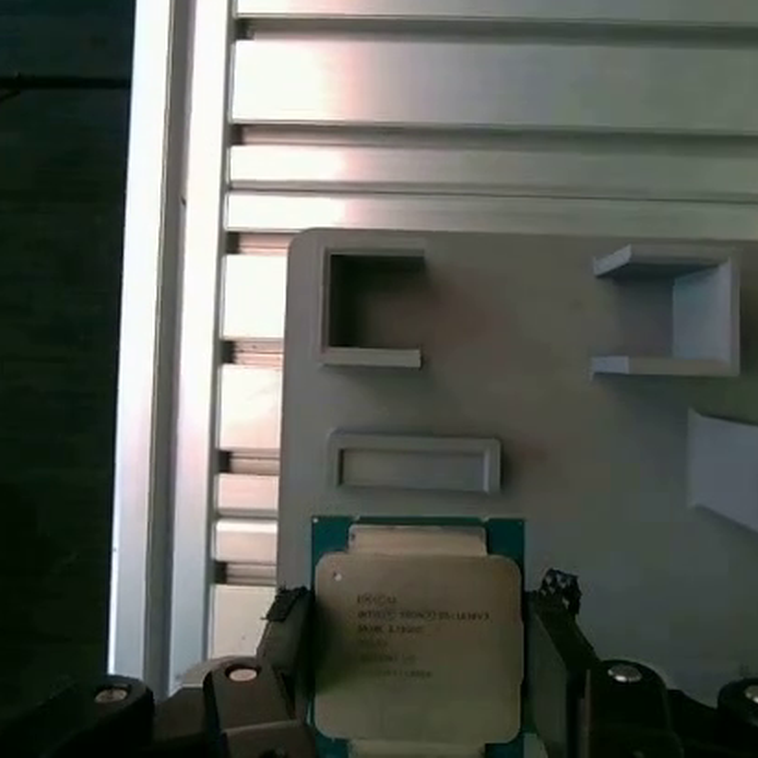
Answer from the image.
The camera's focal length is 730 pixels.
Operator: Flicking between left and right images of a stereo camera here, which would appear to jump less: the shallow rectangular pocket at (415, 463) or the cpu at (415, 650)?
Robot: the shallow rectangular pocket
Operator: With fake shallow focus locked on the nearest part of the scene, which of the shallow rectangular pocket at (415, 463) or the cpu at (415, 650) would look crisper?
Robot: the cpu
